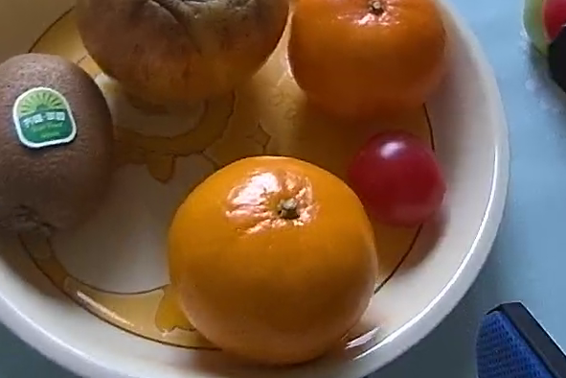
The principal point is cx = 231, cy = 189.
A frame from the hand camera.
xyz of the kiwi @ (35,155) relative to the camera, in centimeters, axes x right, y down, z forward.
-5.7, 0.6, 16.5
